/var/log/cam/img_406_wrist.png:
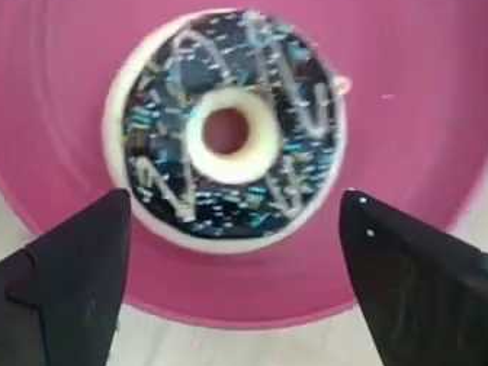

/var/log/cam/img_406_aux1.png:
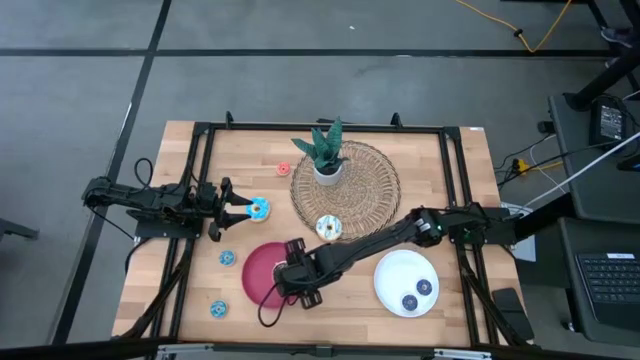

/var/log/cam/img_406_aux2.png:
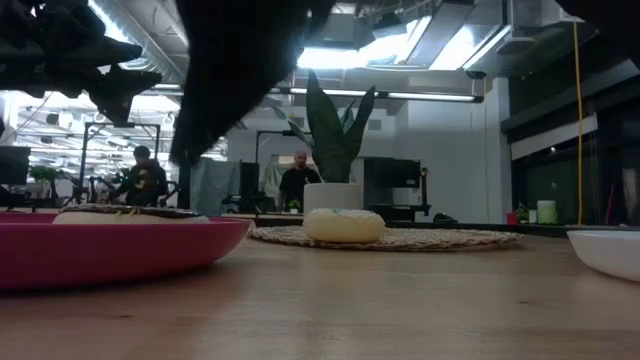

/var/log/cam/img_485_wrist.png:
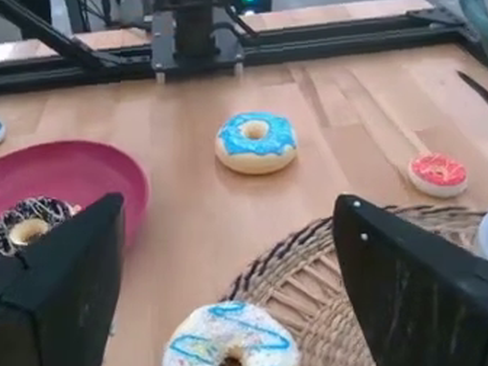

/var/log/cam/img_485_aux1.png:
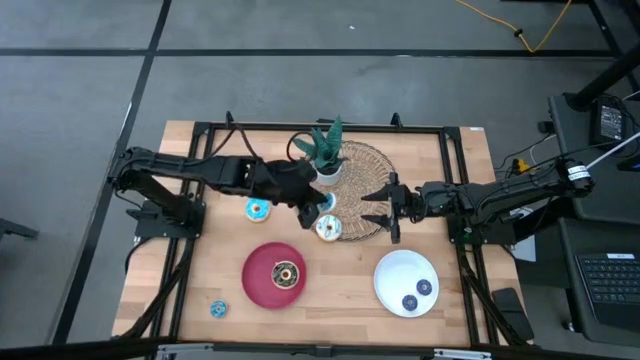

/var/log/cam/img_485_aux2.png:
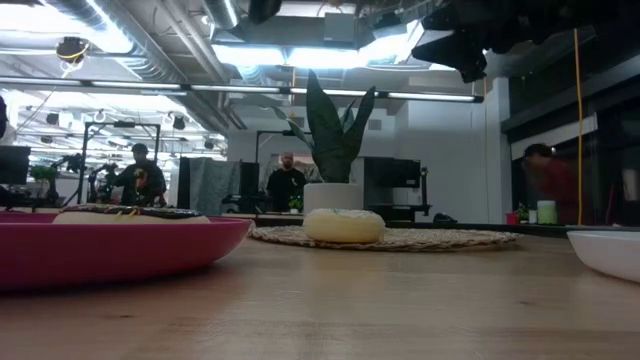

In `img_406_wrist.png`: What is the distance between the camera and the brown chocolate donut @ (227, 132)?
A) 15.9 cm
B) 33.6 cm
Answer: A
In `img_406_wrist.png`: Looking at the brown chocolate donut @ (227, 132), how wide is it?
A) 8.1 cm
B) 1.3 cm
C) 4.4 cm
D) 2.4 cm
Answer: A
